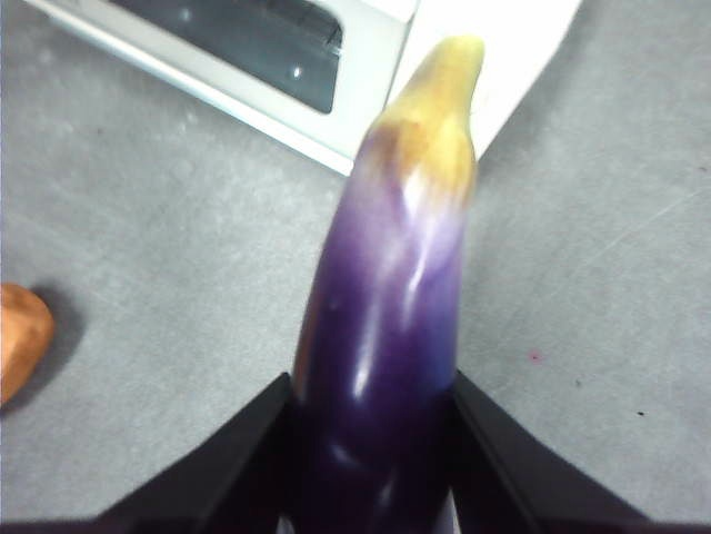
From the look of it, the speckled dark grey matte tabletop at (144, 256) is 14.2 inches from the camera.
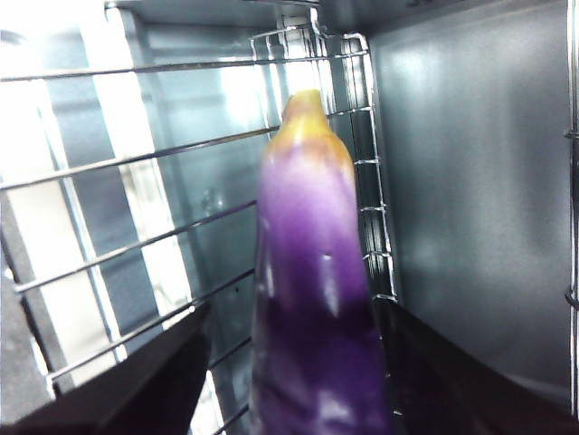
From the look of it, the eggplant at (308, 273) is 4.2 inches from the camera.
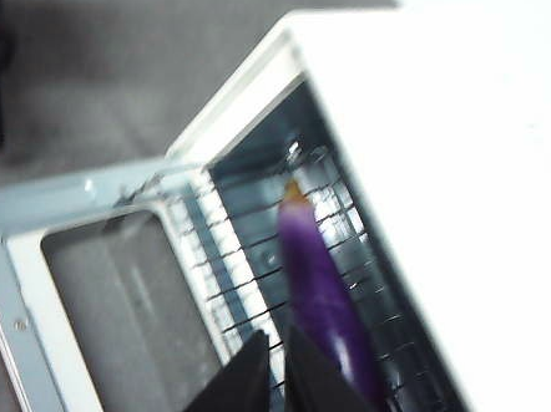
From the look of it, the eggplant at (324, 293) is 14.3 inches from the camera.
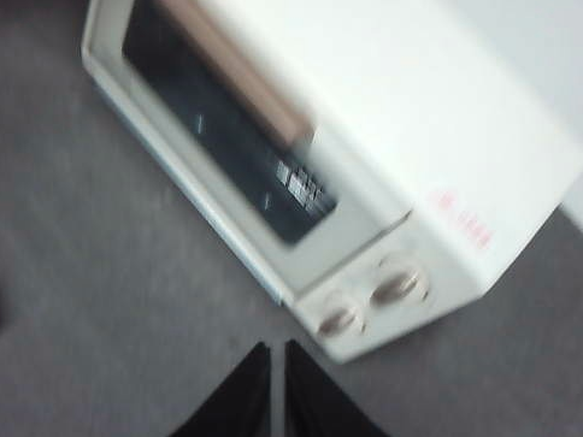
From the look of it, the oven at (361, 122) is 13.4 inches from the camera.
